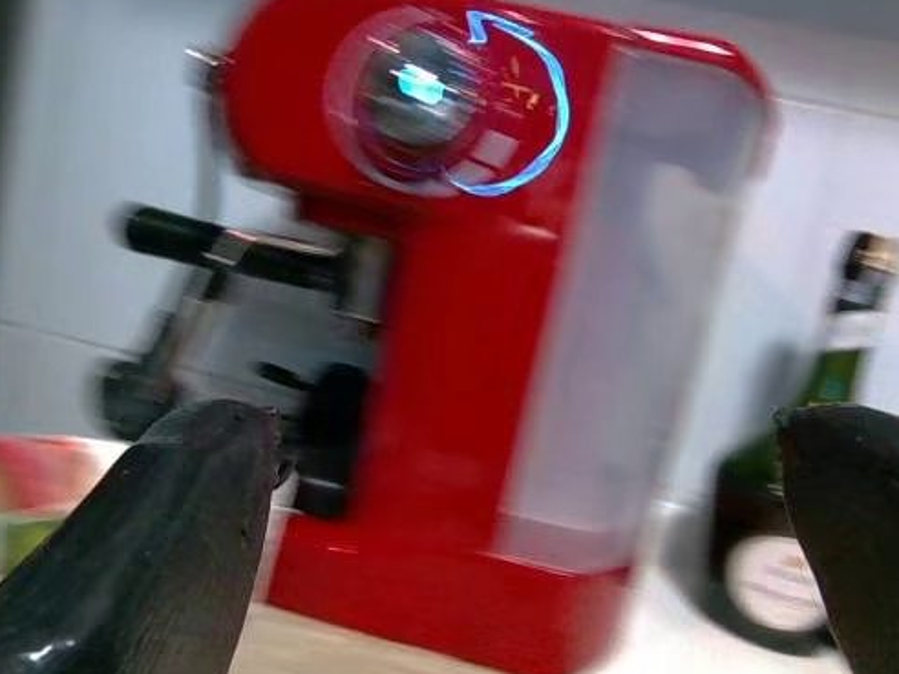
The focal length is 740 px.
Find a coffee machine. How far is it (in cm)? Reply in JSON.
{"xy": [518, 178], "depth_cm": 30.3}
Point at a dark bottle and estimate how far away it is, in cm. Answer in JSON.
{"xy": [761, 590], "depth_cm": 41.1}
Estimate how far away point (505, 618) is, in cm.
32.3
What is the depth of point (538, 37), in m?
0.296
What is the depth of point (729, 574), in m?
0.424
